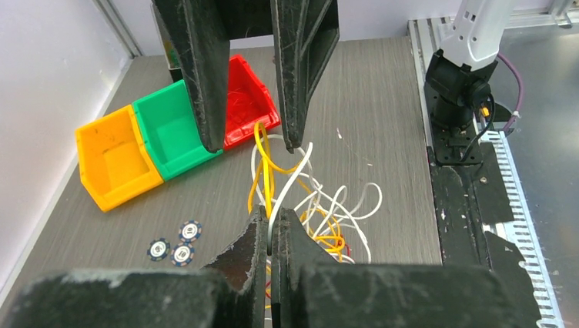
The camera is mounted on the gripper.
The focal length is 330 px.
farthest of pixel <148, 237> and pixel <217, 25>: pixel <148, 237>
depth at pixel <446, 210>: 52 centimeters
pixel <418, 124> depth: 62 centimeters
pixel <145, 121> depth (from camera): 66 centimeters
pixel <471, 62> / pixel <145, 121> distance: 58 centimeters
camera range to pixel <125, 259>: 55 centimeters
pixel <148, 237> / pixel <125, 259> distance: 5 centimeters
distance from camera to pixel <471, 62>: 46 centimeters
